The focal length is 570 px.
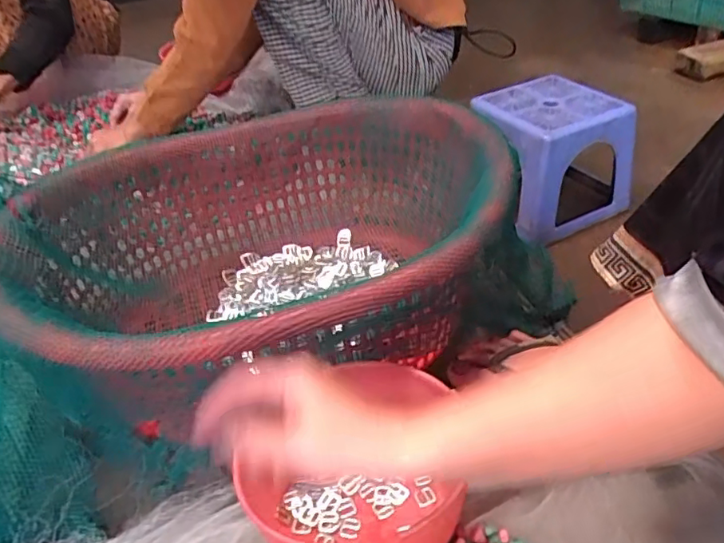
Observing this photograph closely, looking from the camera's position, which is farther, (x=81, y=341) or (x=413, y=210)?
(x=413, y=210)

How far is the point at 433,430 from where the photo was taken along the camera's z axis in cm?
32.1

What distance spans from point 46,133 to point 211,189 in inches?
23.65

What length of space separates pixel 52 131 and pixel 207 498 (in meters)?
0.949

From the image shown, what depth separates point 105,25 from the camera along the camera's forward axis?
1377 mm

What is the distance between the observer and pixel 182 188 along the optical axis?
0.749 meters

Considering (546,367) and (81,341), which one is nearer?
(546,367)

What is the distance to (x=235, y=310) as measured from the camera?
2.362 ft

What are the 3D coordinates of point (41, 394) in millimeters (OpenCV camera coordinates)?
(-272, 104, 489)

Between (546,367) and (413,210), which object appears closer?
(546,367)

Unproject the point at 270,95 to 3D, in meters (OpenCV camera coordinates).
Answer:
(-0.197, -0.380, 1.228)

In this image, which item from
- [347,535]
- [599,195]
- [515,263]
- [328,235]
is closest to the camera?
[347,535]

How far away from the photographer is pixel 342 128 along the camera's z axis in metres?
0.756

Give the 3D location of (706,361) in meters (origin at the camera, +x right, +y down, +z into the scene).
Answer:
(0.180, 0.047, 0.290)

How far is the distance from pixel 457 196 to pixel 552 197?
33.6cm

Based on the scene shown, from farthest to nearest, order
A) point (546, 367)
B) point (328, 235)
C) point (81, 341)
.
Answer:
point (328, 235) > point (81, 341) > point (546, 367)

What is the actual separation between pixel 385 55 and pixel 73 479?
2.616 ft

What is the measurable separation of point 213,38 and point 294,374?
0.777 meters

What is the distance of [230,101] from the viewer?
1.223 m

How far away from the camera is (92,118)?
48.45 inches

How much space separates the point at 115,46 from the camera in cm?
143.6

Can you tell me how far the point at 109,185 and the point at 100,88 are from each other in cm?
85.6

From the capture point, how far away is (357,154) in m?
0.773
